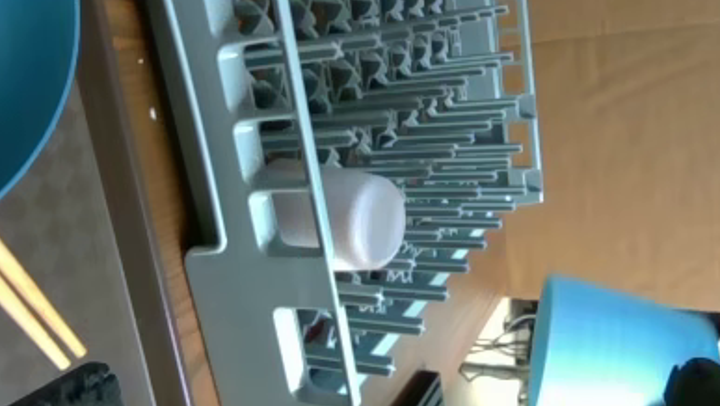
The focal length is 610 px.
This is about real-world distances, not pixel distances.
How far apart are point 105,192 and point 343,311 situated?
0.141 meters

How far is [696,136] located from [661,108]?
60 mm

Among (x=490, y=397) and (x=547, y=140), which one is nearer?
(x=547, y=140)

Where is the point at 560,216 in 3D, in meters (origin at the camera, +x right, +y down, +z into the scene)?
(0.311, 0.021, 0.920)

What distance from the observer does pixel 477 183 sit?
704 millimetres

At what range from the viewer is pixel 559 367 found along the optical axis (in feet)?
0.935

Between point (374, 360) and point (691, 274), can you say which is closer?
point (374, 360)

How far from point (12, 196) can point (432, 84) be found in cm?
39.4

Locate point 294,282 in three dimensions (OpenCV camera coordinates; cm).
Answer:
(-3.6, 4.4, 34.2)

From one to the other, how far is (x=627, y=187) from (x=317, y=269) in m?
0.674

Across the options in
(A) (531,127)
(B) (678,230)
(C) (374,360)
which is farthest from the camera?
(B) (678,230)

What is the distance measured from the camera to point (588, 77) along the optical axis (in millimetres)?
837

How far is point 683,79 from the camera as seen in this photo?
0.782m

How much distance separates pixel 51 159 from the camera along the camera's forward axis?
0.970 feet

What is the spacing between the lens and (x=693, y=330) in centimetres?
30.1

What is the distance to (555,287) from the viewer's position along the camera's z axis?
0.297 meters

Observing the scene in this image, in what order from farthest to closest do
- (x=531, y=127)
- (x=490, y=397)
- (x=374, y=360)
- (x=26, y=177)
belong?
1. (x=490, y=397)
2. (x=531, y=127)
3. (x=374, y=360)
4. (x=26, y=177)

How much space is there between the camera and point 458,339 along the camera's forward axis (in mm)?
787

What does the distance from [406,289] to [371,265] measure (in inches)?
7.64

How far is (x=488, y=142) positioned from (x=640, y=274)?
1.180 feet

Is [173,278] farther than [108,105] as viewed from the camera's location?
Yes

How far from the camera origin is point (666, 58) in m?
0.784

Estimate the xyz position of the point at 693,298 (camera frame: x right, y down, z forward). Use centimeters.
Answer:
(48.9, 14.1, 86.5)
